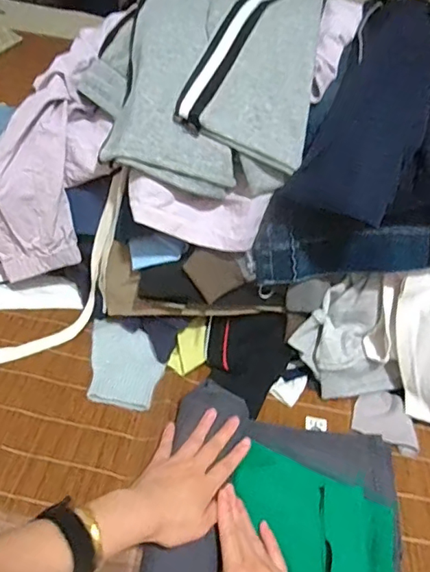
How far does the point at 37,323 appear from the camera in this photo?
0.726 m

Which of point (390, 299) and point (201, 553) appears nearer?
point (201, 553)

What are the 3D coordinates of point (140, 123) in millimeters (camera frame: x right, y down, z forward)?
(-83, -181, 557)

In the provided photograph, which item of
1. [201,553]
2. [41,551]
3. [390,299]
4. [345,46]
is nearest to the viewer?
[41,551]

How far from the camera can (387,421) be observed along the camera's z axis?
68.4cm

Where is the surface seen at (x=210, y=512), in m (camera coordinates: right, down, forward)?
(-0.005, 0.229, 0.524)

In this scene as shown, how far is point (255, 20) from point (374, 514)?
0.561 m

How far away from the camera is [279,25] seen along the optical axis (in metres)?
0.561

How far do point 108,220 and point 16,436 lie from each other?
280mm

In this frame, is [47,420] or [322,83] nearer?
[322,83]

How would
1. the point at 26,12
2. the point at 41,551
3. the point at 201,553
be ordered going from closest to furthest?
the point at 41,551, the point at 201,553, the point at 26,12

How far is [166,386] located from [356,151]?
374 millimetres

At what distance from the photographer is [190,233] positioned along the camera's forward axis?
596 millimetres

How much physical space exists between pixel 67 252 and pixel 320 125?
37.5 centimetres

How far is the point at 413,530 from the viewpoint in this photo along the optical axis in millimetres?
584

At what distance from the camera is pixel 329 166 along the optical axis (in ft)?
1.814

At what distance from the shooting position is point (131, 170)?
0.595 metres

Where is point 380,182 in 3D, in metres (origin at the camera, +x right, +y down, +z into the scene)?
(0.179, -0.112, 0.552)

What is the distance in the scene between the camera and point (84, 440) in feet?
1.987

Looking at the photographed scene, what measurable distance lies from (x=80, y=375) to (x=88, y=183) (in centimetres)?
25.7

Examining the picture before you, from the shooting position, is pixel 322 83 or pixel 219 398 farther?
pixel 219 398

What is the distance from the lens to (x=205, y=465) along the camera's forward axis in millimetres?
556

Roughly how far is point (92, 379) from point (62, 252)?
18.0 centimetres
